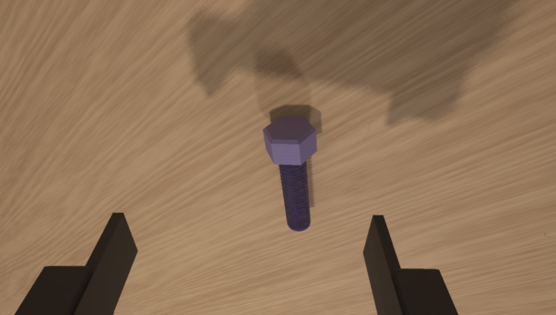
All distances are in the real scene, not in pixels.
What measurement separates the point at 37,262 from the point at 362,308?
34.5 cm

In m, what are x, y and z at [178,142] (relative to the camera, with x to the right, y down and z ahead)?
(-0.064, -0.009, 0.219)

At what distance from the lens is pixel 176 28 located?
6.68 inches

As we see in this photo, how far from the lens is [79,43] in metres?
0.186

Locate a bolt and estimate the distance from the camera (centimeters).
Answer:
(290, 150), 17.3 centimeters

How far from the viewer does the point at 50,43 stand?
18.9cm

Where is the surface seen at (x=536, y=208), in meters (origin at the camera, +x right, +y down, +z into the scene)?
(0.150, 0.030, 0.198)

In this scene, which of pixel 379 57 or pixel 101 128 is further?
pixel 101 128

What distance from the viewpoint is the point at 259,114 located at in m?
0.193

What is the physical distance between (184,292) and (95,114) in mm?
213

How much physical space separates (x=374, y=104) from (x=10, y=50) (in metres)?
0.209

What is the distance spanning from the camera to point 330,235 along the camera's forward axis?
0.249 metres

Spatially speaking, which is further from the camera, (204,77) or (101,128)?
(101,128)

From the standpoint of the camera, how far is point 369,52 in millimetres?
159

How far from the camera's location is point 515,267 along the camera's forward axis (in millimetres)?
233

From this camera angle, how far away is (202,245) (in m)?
0.288

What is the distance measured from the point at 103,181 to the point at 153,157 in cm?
5.8

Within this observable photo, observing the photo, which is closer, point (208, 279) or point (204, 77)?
point (204, 77)
